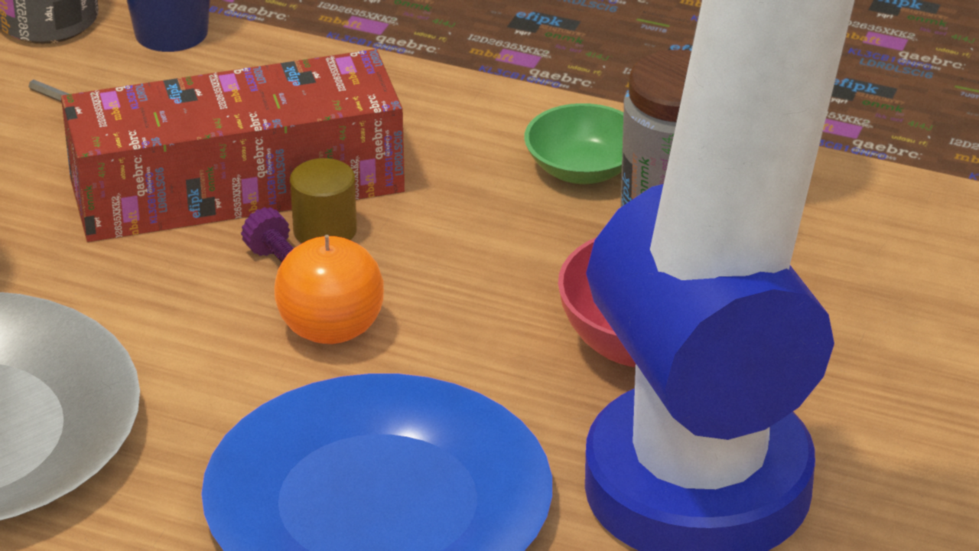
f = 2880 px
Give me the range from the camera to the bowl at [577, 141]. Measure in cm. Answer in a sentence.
The camera is 189 cm from the bowl at [577, 141].
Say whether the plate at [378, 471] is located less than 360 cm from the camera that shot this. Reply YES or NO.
YES
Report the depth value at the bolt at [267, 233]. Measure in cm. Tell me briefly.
Estimated at 179 cm.
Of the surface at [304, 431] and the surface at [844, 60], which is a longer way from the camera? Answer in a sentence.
That's the surface at [844, 60].
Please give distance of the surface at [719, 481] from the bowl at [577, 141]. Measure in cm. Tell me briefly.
About 38 cm apart.
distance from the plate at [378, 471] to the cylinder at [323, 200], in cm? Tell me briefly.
22 cm
